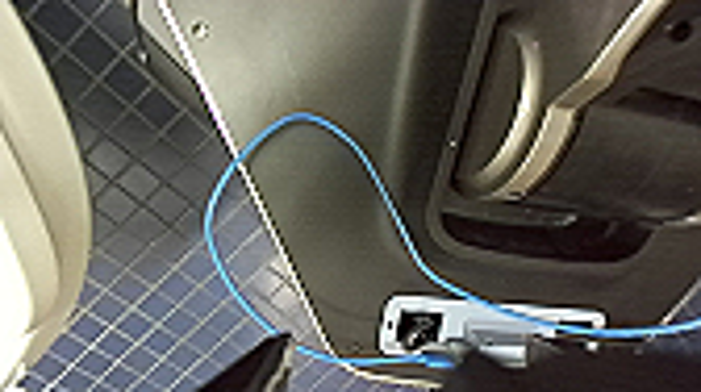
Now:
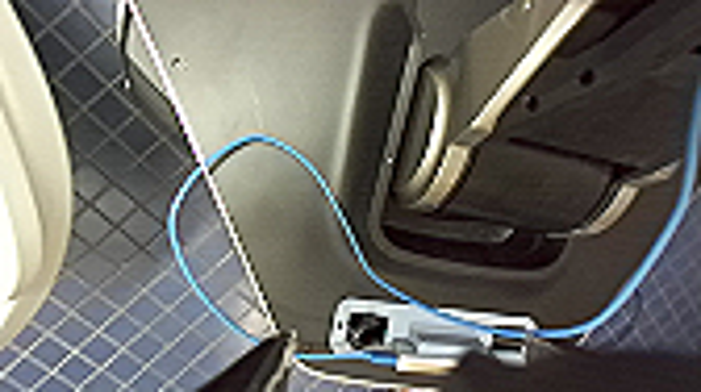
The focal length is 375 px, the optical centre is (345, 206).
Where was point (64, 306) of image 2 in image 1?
[98, 285]
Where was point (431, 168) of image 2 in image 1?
[514, 157]
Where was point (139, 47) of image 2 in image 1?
[155, 14]
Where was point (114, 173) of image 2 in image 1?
[135, 148]
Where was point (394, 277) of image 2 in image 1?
[450, 272]
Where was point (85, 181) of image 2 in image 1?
[105, 157]
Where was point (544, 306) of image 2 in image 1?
[619, 301]
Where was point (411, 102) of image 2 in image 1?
[482, 70]
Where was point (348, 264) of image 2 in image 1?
[400, 261]
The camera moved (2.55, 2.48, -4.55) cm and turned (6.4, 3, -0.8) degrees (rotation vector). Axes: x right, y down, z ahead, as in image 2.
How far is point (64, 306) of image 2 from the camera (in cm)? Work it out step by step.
Match in image 1: (98, 285)
Lens distortion: small
Corrected for the turn = (98, 285) rotated by (-6.4, -3, 0.8) degrees = (59, 330)
Disparity in y = 330 - 306 = 24 px
Pixels from centre = 330 - 206 = 124 px
Depth = (focal length * move down - pixels from centre * move ahead) / disparity = (375 * 2.48 - 124 * (-4.55)) / 24 = (930 - (-564.2)) / 24 = 1494.2 / 24 = 62.3 cm
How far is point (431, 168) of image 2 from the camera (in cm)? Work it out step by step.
Match in image 1: (514, 157)
Lens distortion: small
Corrected for the turn = (514, 157) rotated by (-6.4, -3, 0.8) degrees = (490, 202)
Disparity in x = 490 - 431 = 59 px
Pixels from centre = 490 - 345 = 145 px
Depth = (focal length * move right - pixels from centre * move ahead) / disparity = (375 * 2.55 - 145 * (-4.55)) / 59 = (956.25 - (-659.75)) / 59 = 1616 / 59 = 27.4 cm
